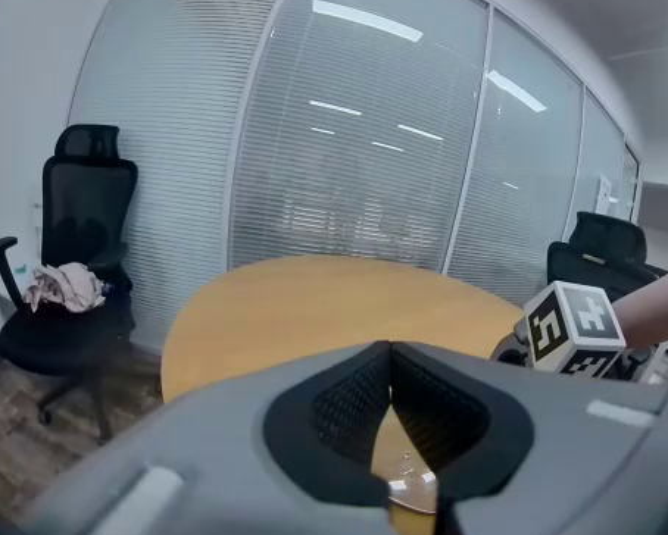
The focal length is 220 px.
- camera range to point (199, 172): 90 centimeters
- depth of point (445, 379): 7 centimeters
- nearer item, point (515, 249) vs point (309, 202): Point (309, 202)
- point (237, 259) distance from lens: 105 centimeters
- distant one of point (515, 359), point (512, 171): Point (512, 171)
